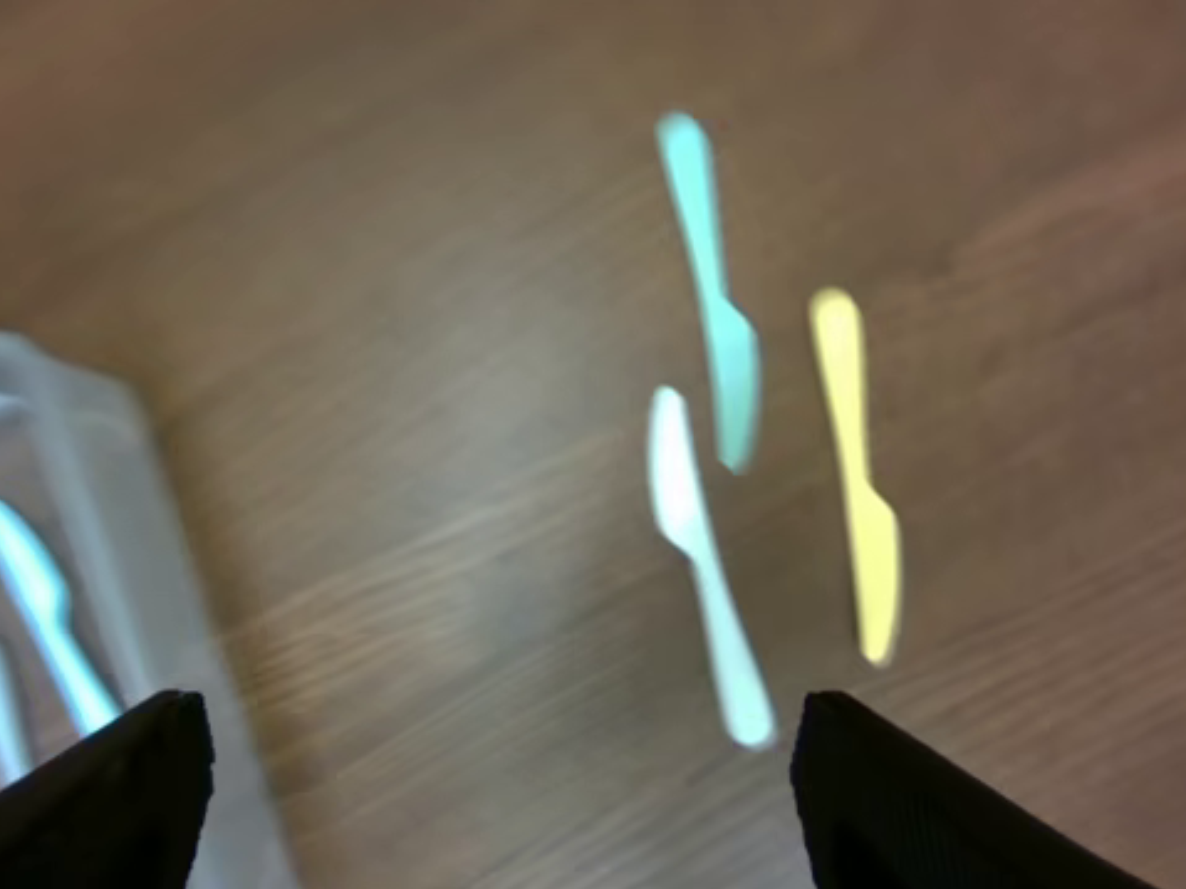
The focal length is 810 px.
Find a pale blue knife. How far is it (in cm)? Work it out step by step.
Pixel: (684, 147)
Endpoints: (684, 114), (749, 457)
Span in pixels = √((749 − 684)² + (457 − 114)²) = 349 px
Physical span ≈ 17.3 cm
Depth = focal length × physical span / span in pixels = 810 × 17.3 / 349 = 40.2 cm
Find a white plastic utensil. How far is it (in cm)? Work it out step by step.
Pixel: (674, 461)
Endpoints: (653, 402), (752, 745)
Span in pixels = √((752 − 653)² + (745 − 402)²) = 357 px
Physical span ≈ 17.2 cm
Depth = focal length × physical span / span in pixels = 810 × 17.2 / 357 = 39.0 cm
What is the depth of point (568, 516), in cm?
40.0
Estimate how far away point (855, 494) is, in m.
0.383
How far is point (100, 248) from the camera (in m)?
0.436
